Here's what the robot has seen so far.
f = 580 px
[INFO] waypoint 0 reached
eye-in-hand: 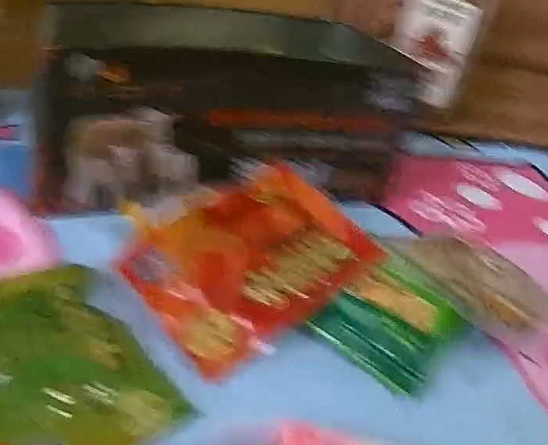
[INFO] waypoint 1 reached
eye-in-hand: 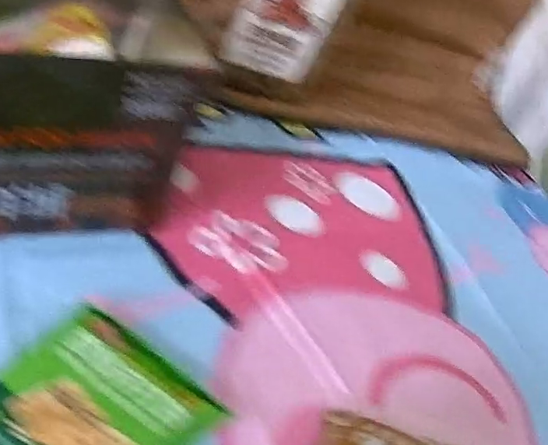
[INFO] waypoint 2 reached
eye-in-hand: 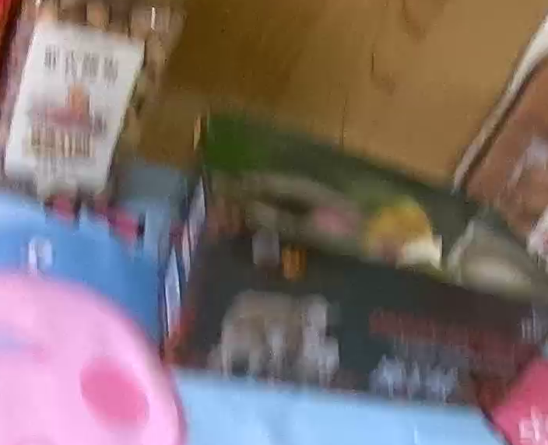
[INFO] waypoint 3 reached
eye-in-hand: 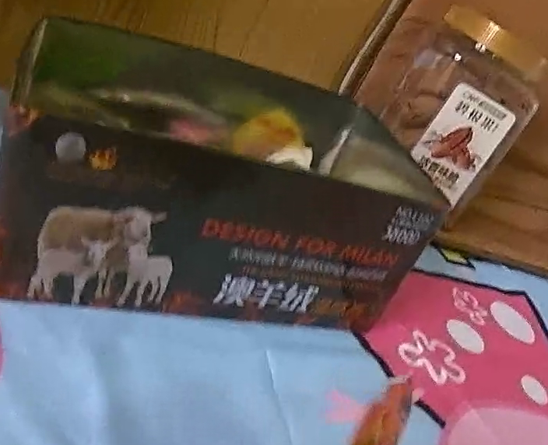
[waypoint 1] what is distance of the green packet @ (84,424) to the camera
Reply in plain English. The scene depth at the green packet @ (84,424) is 0.160 m.
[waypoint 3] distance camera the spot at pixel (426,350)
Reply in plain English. The depth of the spot at pixel (426,350) is 0.313 m.
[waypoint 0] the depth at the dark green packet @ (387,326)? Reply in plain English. The scene depth at the dark green packet @ (387,326) is 0.216 m.
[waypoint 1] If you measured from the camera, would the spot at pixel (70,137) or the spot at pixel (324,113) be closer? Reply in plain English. Weighing the spot at pixel (70,137) against the spot at pixel (324,113) for camera distance, the nearer is the spot at pixel (70,137).
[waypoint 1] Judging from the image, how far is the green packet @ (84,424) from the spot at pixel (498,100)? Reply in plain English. The estimated distance from the spot at pixel (498,100) to the green packet @ (84,424) is 0.609 m.
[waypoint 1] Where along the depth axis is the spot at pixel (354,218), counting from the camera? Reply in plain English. Along the camera's viewing axis, the spot at pixel (354,218) is 0.335 m out.
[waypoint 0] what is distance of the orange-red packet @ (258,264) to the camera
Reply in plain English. From the lens, the orange-red packet @ (258,264) is about 0.224 m away.
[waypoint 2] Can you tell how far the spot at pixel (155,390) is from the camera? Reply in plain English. The spot at pixel (155,390) appears at a camera distance of 0.239 m.
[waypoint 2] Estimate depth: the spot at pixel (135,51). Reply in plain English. The scene depth at the spot at pixel (135,51) is 0.302 m.
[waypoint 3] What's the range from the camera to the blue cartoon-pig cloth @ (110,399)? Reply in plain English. The blue cartoon-pig cloth @ (110,399) is at a depth of 0.204 m.
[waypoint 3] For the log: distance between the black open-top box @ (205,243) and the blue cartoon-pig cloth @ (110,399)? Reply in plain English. The estimated distance from the blue cartoon-pig cloth @ (110,399) to the black open-top box @ (205,243) is 0.073 m.
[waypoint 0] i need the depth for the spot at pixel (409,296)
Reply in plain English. The distance between the lens and the spot at pixel (409,296) is 0.232 m.
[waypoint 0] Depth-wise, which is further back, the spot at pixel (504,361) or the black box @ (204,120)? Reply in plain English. Depth comparison of the spot at pixel (504,361) and the black box @ (204,120): the farther is the black box @ (204,120).
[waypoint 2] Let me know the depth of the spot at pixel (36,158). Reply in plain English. From where the picture was taken, the spot at pixel (36,158) is about 0.316 m away.
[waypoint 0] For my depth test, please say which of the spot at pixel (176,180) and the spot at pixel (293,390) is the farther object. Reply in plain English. Seen from the camera, of the spot at pixel (176,180) and the spot at pixel (293,390) the further one is the spot at pixel (176,180).
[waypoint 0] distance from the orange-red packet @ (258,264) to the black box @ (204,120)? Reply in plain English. The straight-line distance between the orange-red packet @ (258,264) and the black box @ (204,120) is 0.087 m.
